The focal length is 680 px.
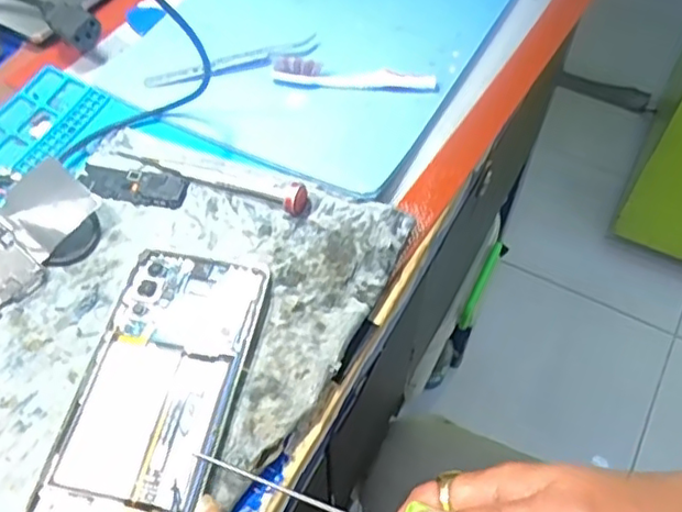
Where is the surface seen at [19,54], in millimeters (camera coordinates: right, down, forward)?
(-226, -141, 477)

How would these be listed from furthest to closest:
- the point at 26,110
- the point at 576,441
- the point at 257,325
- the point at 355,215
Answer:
the point at 576,441 → the point at 26,110 → the point at 355,215 → the point at 257,325

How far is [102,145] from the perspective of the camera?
0.417 m

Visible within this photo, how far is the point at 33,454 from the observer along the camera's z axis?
0.311 metres

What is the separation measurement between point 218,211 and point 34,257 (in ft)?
0.335

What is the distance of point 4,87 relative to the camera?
0.456 metres

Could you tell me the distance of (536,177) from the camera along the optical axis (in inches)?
57.55

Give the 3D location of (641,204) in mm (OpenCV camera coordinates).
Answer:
(545, -92, 1240)

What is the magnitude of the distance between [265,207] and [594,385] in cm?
122.2

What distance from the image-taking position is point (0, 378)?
333mm

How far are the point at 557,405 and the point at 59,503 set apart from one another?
133.6 cm

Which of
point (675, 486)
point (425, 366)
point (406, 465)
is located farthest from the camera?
point (425, 366)

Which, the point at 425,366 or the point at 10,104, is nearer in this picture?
the point at 10,104

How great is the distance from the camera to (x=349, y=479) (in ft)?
1.674

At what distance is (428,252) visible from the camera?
0.399m

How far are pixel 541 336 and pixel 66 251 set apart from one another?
1189 mm

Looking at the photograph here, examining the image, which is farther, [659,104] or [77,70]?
[659,104]

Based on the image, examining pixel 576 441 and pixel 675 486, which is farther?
pixel 576 441

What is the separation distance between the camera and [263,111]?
462 mm

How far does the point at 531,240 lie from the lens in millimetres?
1344

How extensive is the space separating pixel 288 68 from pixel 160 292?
0.574 ft

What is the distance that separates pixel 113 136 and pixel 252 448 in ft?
0.718

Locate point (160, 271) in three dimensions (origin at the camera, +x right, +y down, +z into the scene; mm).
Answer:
(-96, 8, 358)
